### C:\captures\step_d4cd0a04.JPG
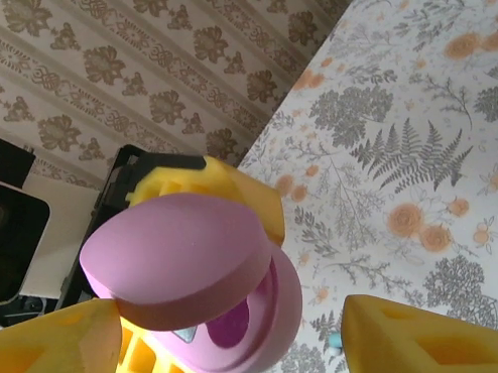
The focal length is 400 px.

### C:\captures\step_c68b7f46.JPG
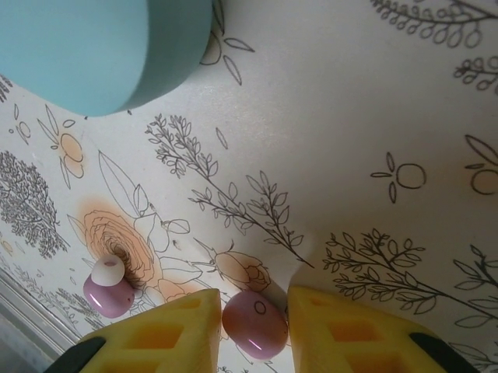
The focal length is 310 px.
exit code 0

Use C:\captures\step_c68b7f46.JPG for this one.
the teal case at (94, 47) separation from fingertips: 8 centimeters
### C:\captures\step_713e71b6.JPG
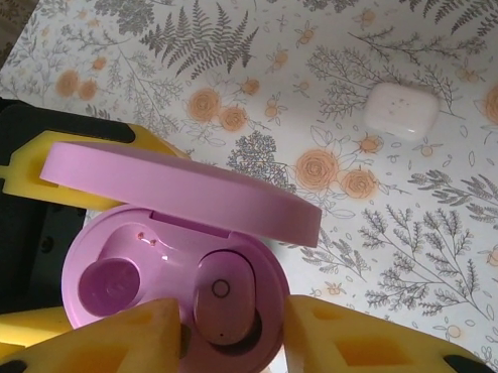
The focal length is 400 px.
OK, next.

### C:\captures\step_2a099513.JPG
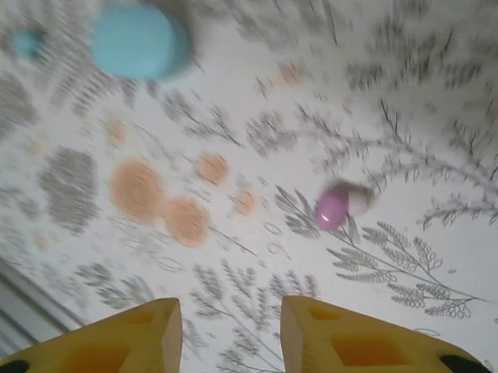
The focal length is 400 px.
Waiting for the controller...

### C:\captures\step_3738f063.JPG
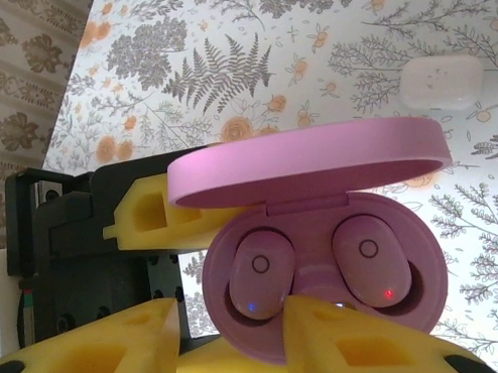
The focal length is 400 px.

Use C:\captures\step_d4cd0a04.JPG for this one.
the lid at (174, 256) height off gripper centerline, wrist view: 1 centimeter up
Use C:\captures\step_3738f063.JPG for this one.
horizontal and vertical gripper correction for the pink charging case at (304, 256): 2 centimeters right, 1 centimeter up
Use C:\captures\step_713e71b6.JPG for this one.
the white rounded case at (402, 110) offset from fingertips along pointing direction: 26 centimeters
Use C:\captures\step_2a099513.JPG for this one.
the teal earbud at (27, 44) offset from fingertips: 14 centimeters left, 3 centimeters up, 21 centimeters forward
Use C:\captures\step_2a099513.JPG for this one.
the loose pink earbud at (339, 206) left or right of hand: right
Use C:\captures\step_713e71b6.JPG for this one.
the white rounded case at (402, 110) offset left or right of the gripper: 15 centimeters right
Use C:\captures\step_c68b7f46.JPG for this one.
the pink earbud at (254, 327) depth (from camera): 9 centimeters
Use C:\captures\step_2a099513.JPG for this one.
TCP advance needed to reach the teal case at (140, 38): 16 centimeters
